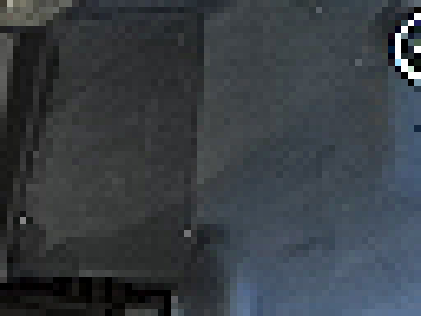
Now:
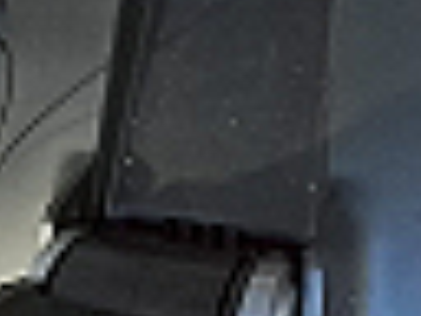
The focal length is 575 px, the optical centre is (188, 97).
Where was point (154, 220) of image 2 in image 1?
[44, 279]
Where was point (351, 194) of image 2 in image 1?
[219, 238]
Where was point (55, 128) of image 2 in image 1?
out of view
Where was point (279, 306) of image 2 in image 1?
out of view
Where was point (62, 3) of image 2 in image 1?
out of view
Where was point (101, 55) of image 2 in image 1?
out of view
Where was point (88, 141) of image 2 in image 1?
out of view
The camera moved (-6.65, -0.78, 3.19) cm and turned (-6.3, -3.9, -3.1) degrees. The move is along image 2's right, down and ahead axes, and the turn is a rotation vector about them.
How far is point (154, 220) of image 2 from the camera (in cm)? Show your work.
Match in image 1: (44, 279)
Lens distortion: small
Without the rotation = (44, 279) rotated by (6.3, 3.9, 3.1) degrees = (81, 203)
Shift in x = 81 - 154 = -73 px
Pixels from centre = 81 - 188 = -107 px
Depth = (focal length * move right - pixels from centre * move ahead) / shift = (575 * (-6.65) - (-107) * 3.19) / (-73) = (-3823.75 - (-341.33)) / (-73) = -3482.42 / (-73) = 47.7 cm
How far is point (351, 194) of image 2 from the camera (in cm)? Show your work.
Match in image 1: (219, 238)
Lens distortion: small
Without the rotation = (219, 238) rotated by (6.3, 3.9, 3.1) degrees = (252, 176)
Shift in x = 252 - 351 = -99 px
Pixels from centre = 252 - 188 = 64 px
Depth = (focal length * move right - pixels from centre * move ahead) / shift = (575 * (-6.65) - 64 * 3.19) / (-99) = (-3823.75 - 204.16) / (-99) = -4027.91 / (-99) = 40.7 cm
